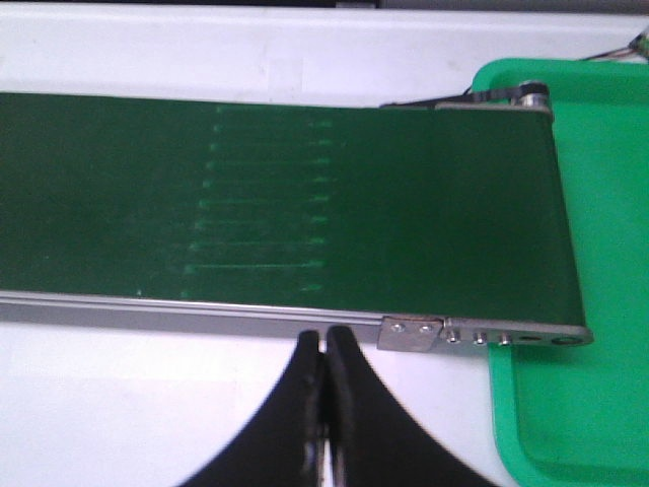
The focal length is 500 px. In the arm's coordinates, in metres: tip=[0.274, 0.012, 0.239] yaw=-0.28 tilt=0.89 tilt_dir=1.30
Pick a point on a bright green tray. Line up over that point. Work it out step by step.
Bright green tray: at (571, 408)
Going straight down, the gripper lands at: (339, 451)
Offset right in the image: about 0.147 m
Offset up in the image: about 0.031 m
Image right, in the arm's axes = (cos(yaw), sin(yaw)) = (cos(-0.28), sin(-0.28)) = (0.961, -0.276)
Image up, in the arm's axes = (-sin(yaw), cos(yaw)) = (0.276, 0.961)
Move = offset right * image right + offset up * image up = 0.147 * (0.961, -0.276) + 0.031 * (0.276, 0.961) = (0.150, -0.011) m
Target = tip + move = (0.274, 0.012) + (0.150, -0.011) = (0.424, 0.001) m
Distance to move = sqrt(0.150^2 + (-0.011)^2) = 0.150 m
Lined up before the move (within 0.02 m)? 0.150 >= 0.02, so no
